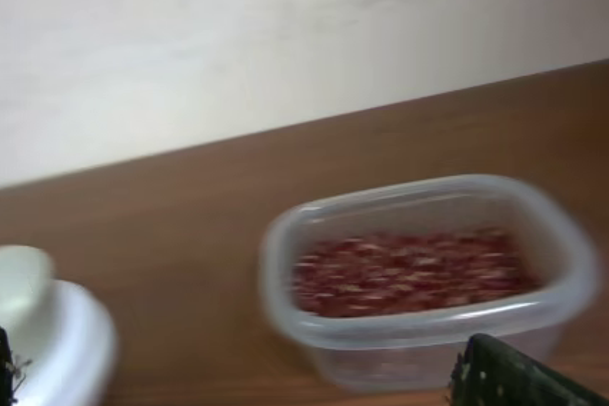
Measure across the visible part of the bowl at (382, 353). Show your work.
Real size ≈ 12.1 cm
Edges: (413, 182), (447, 383)
Size in pixels = √((447 − 413)² + (383 − 182)²) = 204 px
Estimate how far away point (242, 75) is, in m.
0.59
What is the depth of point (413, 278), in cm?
26.6
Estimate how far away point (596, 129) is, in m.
0.44
